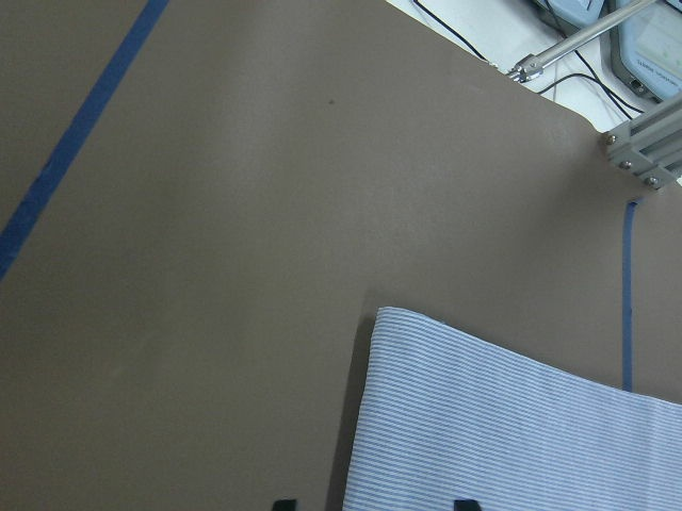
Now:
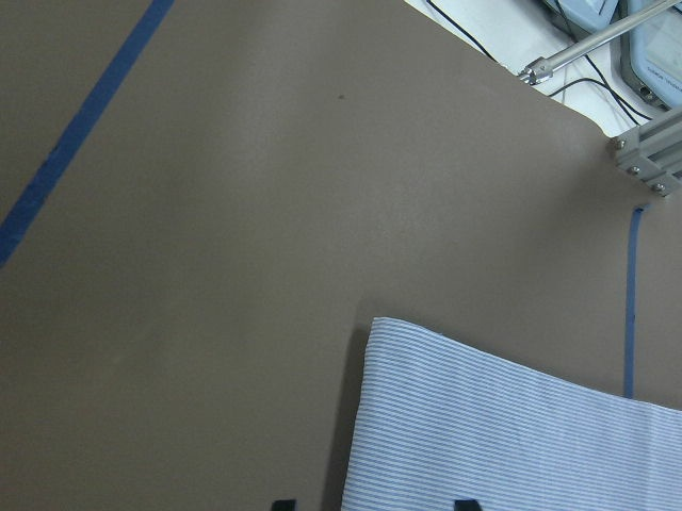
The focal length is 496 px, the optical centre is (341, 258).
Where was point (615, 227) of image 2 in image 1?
[609, 222]
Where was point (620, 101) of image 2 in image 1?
[611, 95]
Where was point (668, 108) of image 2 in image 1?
[660, 100]
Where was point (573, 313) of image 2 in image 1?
[570, 309]
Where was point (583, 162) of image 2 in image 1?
[575, 158]
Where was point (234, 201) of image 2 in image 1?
[228, 210]
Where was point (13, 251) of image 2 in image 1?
[8, 269]
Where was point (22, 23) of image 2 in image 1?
[11, 41]
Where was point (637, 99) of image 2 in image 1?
[629, 92]
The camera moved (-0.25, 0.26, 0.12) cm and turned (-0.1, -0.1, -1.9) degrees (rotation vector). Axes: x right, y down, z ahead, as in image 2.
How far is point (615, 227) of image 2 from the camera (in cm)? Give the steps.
Same point in image 1: (609, 222)
Lens distortion: small
Corrected for the turn = (609, 222) rotated by (0.1, 0.1, 1.9) degrees = (611, 230)
Disparity in x = 611 - 615 = -4 px, too small to triangulate
Depth ≈ 41.3 cm
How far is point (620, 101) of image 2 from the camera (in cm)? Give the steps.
Same point in image 1: (611, 95)
Lens distortion: small
Corrected for the turn = (611, 95) rotated by (0.1, 0.1, 1.9) degrees = (618, 103)
Disparity in x = 618 - 620 = -2 px, too small to triangulate
Depth ≈ 66.9 cm
